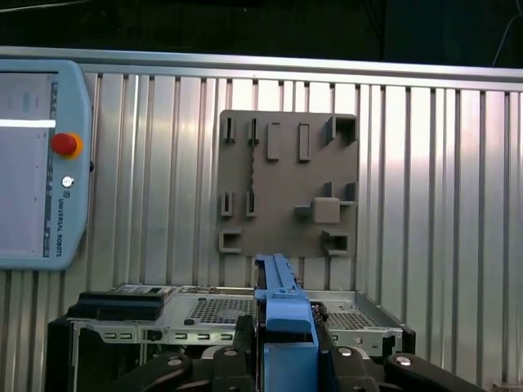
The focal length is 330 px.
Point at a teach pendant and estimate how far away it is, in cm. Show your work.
Pixel: (32, 162)
Endpoints: (45, 60), (45, 269)
Span in pixels = 269 − 60 = 209 px
Real span ≈ 29.1 cm
Depth = focal length × real span / span in pixels = 330 × 29.1 / 209 = 45.9 cm
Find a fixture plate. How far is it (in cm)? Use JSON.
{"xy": [287, 184], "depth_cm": 48.3}
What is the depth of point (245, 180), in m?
0.481
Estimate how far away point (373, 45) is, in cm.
131.8
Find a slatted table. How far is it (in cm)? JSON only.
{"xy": [440, 204], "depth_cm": 49.6}
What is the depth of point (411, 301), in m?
0.490
